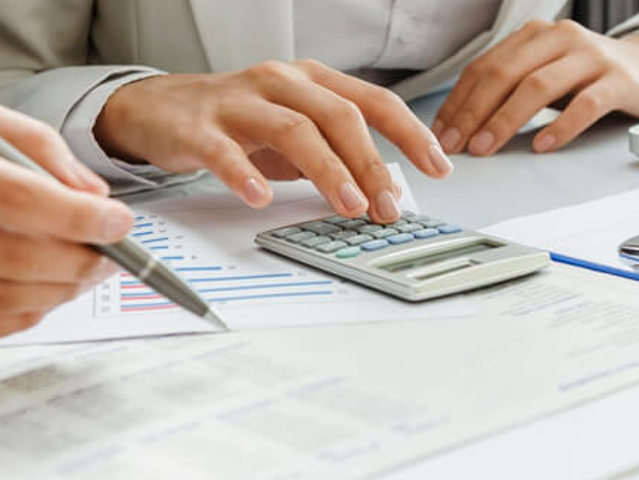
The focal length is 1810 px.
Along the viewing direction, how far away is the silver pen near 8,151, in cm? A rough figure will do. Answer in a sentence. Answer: The camera is separated from the silver pen near 8,151 by 62 cm.
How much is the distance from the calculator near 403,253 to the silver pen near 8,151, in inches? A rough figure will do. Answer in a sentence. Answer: The segment joining the calculator near 403,253 and the silver pen near 8,151 has a length of 8 in.
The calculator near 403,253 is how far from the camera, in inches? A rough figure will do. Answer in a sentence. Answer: The distance between the lens and the calculator near 403,253 is 30 in.
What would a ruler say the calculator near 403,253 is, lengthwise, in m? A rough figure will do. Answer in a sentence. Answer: The real-world length of the calculator near 403,253 comes to approximately 0.12 m.
